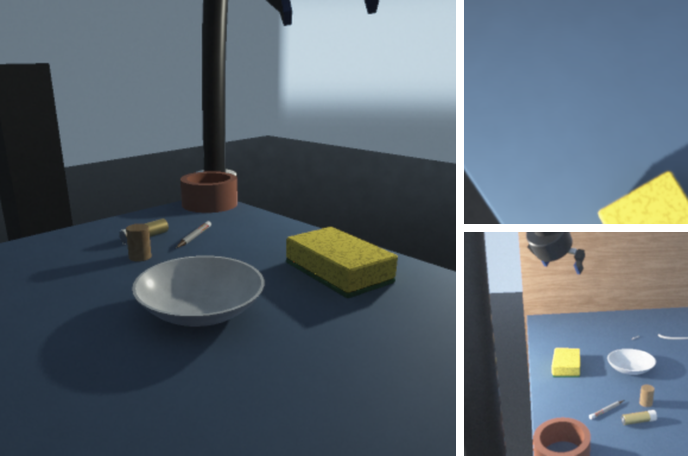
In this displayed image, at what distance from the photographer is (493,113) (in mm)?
499

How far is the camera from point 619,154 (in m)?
0.44

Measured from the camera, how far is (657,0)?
507 mm

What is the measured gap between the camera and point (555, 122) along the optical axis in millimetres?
475

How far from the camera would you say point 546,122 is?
0.48m

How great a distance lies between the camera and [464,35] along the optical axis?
0.55m
